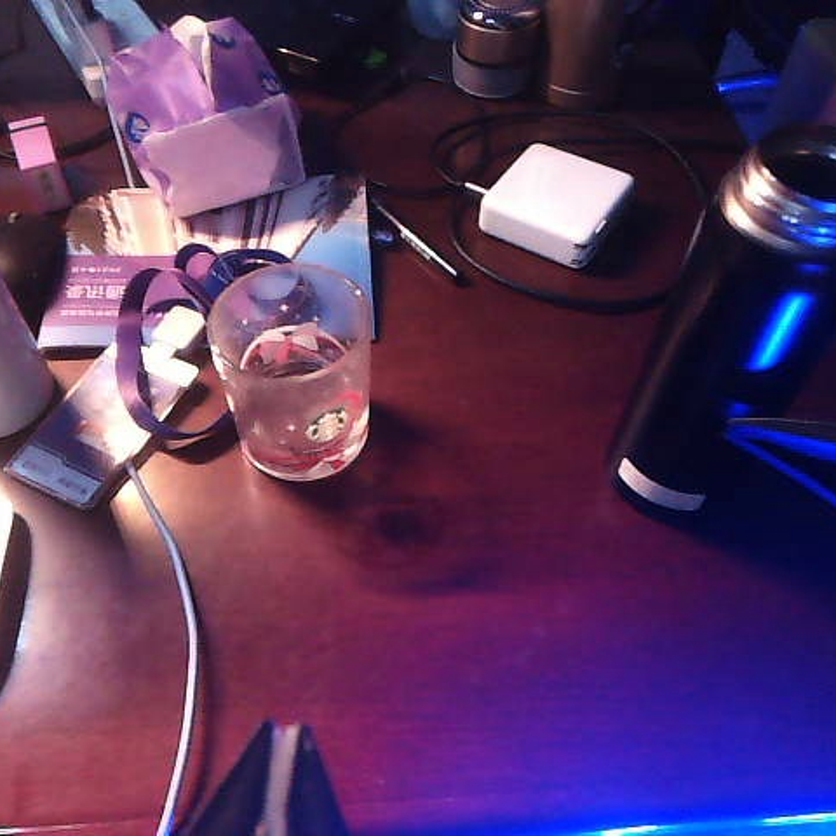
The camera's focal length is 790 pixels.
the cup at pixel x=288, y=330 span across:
72 millimeters
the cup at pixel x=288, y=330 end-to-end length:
113 millimeters
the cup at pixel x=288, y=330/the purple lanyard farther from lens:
The purple lanyard
